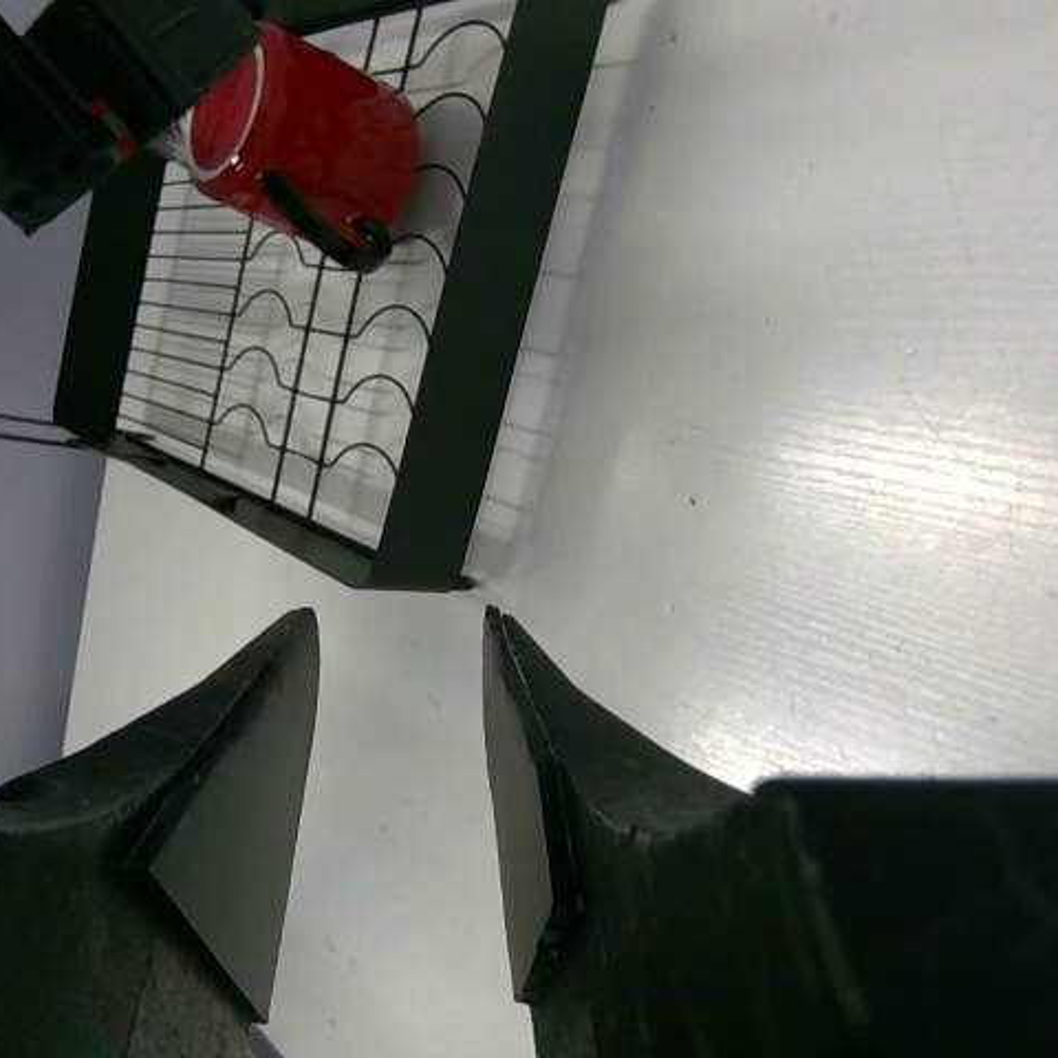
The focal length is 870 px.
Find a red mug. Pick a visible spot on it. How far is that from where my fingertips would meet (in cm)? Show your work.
Where the fingertips would meet: pixel (395, 632), depth: about 14.9 cm
Red mug: pixel (300, 142), depth: about 39.4 cm
Ahead = object depth - fingertip depth = 39.4 - 14.9 = 24.5 cm
Right of the fingertips: about -5.2 cm
Down from the fingertips: about -19.3 cm
Total distance = sqrt(ahead^2 + right^2 + down^2) = sqrt(24.5^2 + (-5.2)^2 + (-19.3)^2) = 31.6 cm
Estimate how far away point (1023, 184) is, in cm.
26.2
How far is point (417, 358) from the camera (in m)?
0.445
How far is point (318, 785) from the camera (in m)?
0.491
